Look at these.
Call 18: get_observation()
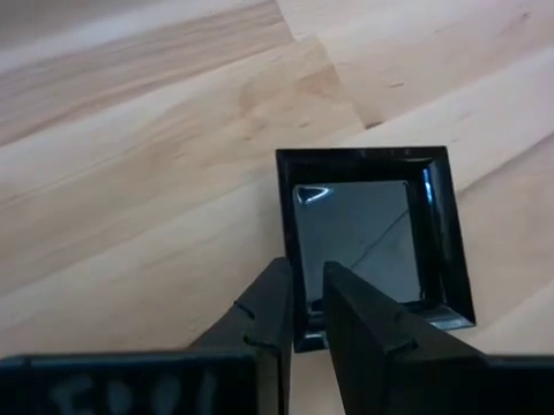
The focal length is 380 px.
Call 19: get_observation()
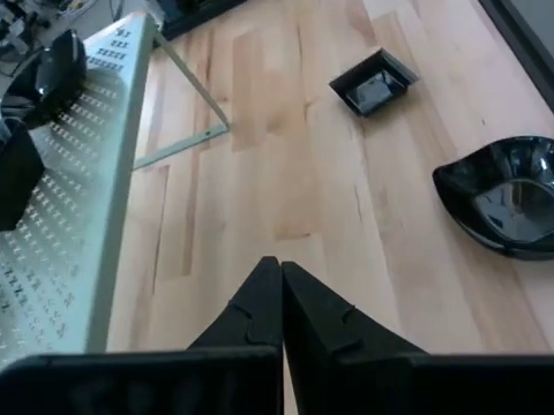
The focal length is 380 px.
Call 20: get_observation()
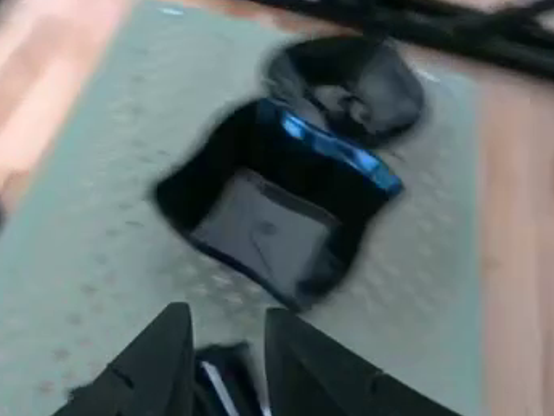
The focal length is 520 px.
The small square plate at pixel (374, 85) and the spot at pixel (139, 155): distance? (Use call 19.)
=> 30.4cm
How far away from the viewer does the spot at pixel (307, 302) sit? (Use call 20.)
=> 20.6cm
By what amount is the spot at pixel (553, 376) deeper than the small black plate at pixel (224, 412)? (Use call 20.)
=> 23.3cm
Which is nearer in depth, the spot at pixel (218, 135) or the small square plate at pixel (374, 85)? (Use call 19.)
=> the small square plate at pixel (374, 85)
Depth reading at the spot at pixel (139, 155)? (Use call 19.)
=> 48.3cm
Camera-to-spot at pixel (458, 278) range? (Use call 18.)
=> 12.5cm
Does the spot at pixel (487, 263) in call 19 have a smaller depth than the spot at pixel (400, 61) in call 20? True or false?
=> true
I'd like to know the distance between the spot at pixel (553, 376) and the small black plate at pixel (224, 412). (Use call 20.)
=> 32.9cm
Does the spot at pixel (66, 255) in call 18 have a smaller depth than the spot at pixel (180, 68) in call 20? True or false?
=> true
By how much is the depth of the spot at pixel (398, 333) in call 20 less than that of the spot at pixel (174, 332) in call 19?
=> 8.3cm
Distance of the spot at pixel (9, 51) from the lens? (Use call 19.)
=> 343.5cm
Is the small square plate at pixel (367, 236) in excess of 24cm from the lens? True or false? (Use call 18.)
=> false
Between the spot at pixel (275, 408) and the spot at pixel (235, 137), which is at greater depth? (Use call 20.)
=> the spot at pixel (235, 137)
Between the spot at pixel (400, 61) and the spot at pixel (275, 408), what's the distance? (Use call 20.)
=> 25.4cm
